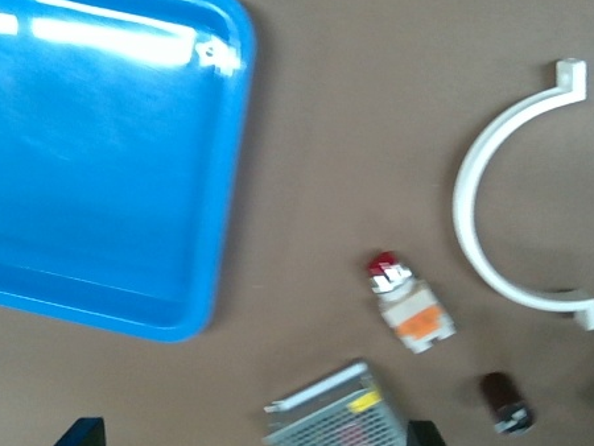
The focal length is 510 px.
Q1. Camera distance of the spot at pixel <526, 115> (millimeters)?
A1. 353

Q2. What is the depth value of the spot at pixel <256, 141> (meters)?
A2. 0.390

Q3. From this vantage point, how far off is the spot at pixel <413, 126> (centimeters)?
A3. 38.1

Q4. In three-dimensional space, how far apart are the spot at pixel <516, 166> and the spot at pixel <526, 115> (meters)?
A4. 0.045

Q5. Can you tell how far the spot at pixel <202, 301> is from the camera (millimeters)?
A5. 392

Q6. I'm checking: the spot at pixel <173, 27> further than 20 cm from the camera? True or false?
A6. true

